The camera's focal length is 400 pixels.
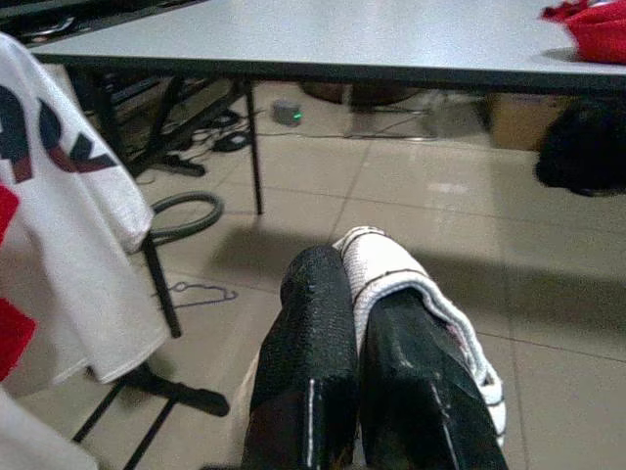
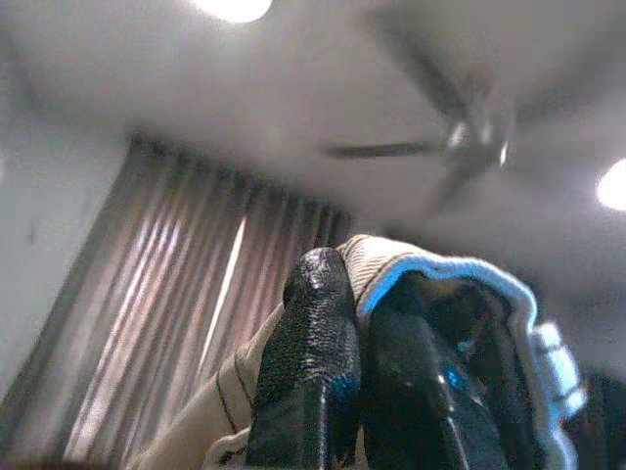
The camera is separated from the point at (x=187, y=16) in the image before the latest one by 0.82 m.
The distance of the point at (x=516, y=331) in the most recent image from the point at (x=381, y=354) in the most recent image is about 0.04 m.
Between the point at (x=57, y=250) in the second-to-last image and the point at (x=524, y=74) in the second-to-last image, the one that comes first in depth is the point at (x=524, y=74) in the second-to-last image.
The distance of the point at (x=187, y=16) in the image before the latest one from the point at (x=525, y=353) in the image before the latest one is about 1.06 m.
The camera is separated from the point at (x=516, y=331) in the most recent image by 0.09 m.
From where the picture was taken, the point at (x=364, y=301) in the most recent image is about 0.07 m away.
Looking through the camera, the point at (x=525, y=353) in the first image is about 0.93 m away.
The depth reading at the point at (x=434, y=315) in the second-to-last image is 0.07 m.
